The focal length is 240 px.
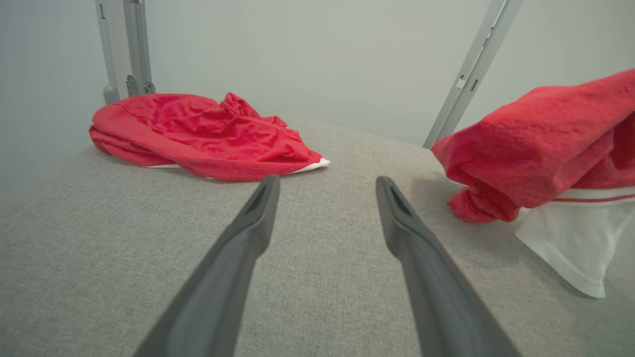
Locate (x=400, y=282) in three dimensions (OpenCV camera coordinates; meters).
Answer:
(0.075, 0.101, 0.216)

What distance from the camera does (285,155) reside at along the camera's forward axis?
0.311 m

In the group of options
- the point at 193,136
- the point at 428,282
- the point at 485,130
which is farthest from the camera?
the point at 193,136

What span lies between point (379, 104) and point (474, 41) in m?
0.298

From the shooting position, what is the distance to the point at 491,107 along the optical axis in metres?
0.732

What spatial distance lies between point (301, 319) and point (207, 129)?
0.262 m

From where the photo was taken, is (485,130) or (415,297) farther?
(485,130)

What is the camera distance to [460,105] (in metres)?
0.744

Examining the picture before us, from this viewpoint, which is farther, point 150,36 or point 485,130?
point 150,36

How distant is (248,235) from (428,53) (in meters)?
0.777

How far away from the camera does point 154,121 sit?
1.060ft

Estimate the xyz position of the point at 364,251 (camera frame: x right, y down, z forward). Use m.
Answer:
(0.046, 0.079, 0.234)

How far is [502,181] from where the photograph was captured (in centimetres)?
22.1

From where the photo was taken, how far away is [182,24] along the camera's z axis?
722 millimetres

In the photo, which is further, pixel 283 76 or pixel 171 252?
pixel 283 76

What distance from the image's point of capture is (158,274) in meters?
0.182

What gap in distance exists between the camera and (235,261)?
0.220 feet

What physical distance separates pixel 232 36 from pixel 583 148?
0.812 metres

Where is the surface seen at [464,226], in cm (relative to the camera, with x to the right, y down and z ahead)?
(18.0, 6.9, 29.3)

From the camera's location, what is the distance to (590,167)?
0.188m

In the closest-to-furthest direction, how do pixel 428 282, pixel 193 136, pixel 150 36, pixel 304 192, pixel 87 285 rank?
pixel 428 282, pixel 87 285, pixel 304 192, pixel 193 136, pixel 150 36

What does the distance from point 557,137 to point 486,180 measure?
2.63 inches

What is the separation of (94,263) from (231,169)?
0.137 meters
